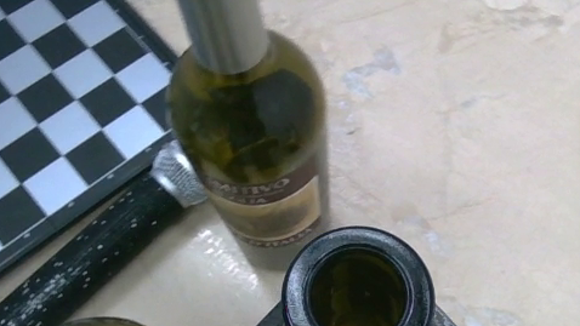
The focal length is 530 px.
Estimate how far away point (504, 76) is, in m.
0.474
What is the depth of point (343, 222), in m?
0.423
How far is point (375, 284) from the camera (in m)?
0.110
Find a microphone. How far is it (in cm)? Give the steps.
Pixel: (164, 192)
Endpoints: (64, 246), (101, 285)
Size in pixels = √((101 − 64)² + (285 − 246)²) = 54 px
Physical size ≈ 3.8 cm
Depth = focal length × physical size / size in pixels = 530 × 3.8 / 54 = 37.3 cm
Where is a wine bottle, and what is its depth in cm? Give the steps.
Pixel: (246, 107)
Endpoints: (168, 108), (324, 100)
Size in pixels = √((324 − 168)² + (108 − 100)²) = 156 px
Physical size ≈ 6.9 cm
Depth = focal length × physical size / size in pixels = 530 × 6.9 / 156 = 23.4 cm
